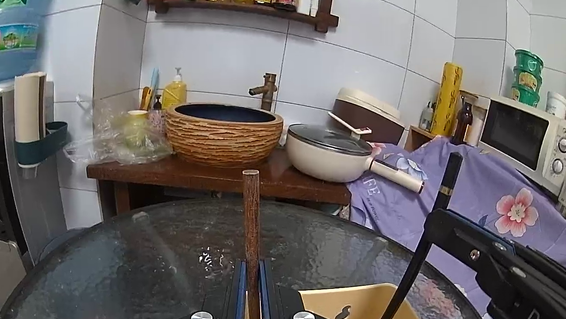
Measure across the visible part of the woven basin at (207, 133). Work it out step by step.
Actual size ≈ 34.8 cm
Edge pixels: (165, 131), (278, 139)
Size in pixels = sqrt((278 - 165)^2 + (139 - 131)^2) = 113 px
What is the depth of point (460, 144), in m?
0.84
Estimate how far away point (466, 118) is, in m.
0.81
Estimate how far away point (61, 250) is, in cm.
36.6
